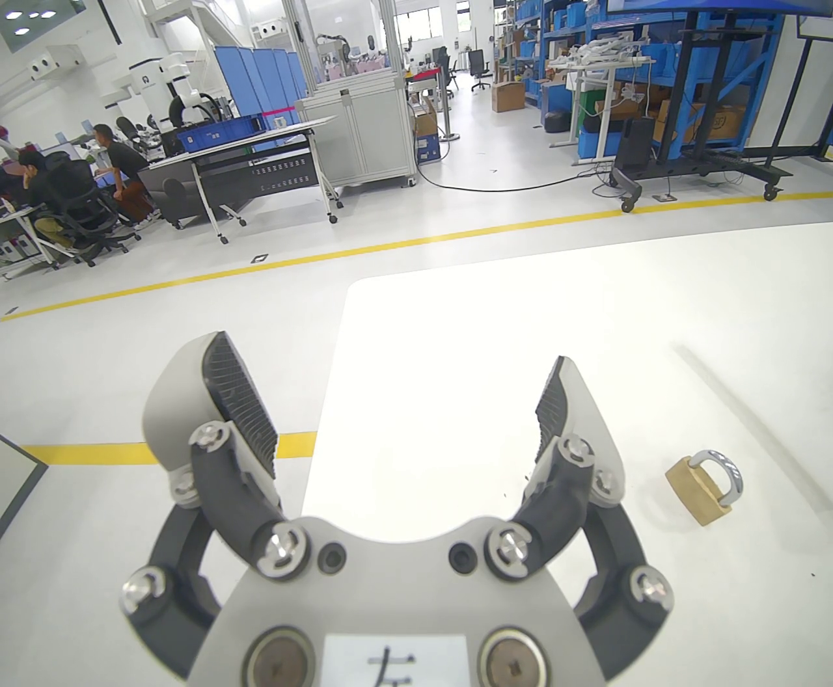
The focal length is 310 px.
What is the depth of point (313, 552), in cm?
5.9
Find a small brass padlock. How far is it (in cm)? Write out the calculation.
Pixel: (700, 492)
Opposite edges: (688, 456), (728, 512)
Apparent size = √((728 - 688)² + (512 - 456)²) = 69 px
Actual size ≈ 4.6 cm
Distance from the camera = focal length · actual size / apparent size = 310 · 4.6 / 69 = 20.7 cm
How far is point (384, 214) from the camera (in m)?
2.579
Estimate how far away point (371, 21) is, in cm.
274.1
